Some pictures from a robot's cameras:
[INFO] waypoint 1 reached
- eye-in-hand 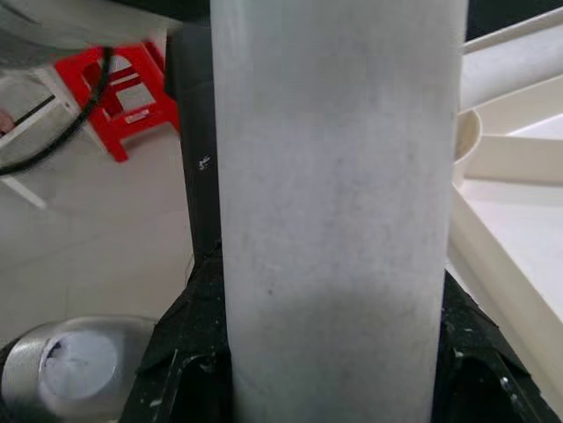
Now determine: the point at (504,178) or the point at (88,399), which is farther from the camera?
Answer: The point at (88,399)
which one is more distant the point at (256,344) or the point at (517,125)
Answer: The point at (517,125)
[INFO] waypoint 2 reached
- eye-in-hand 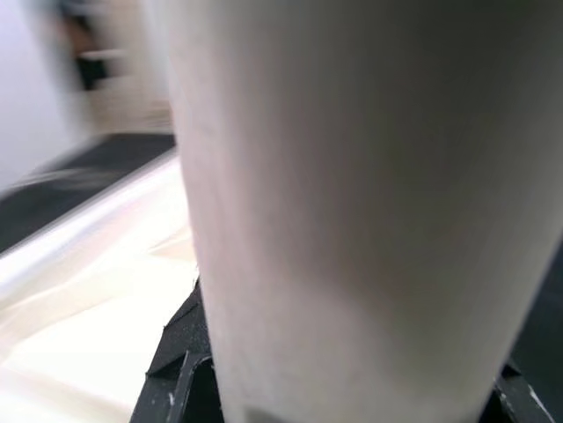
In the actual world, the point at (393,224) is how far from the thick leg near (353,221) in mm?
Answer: 5 millimeters
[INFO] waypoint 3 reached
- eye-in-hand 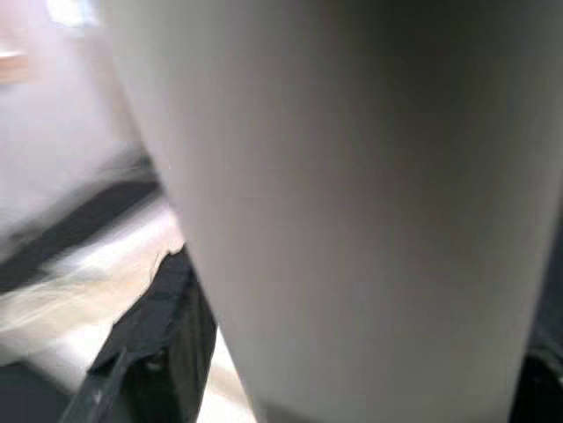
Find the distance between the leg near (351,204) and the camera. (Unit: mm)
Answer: 44 millimeters
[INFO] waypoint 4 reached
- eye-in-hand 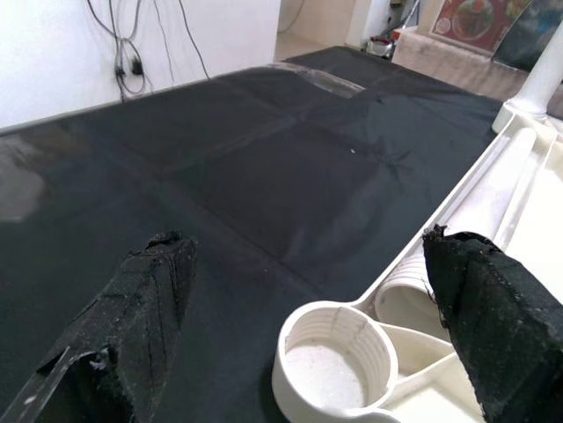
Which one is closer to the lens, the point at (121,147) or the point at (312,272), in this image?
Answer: The point at (312,272)
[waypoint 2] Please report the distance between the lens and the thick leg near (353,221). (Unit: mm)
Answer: 47 millimeters
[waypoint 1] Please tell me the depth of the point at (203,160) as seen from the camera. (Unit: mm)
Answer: 282 millimeters
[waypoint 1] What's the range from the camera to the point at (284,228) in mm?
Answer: 53 millimeters
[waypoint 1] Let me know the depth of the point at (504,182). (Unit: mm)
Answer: 227 millimeters
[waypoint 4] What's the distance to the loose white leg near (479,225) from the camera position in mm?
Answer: 276 millimeters
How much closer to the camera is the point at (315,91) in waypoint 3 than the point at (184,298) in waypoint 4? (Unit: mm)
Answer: 54 millimeters
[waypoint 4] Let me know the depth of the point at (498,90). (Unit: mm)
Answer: 846 millimeters
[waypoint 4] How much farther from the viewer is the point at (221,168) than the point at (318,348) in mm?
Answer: 128 millimeters
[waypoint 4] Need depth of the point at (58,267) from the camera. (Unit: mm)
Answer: 217 millimeters
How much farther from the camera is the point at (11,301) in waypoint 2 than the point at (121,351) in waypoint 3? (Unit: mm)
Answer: 202 millimeters
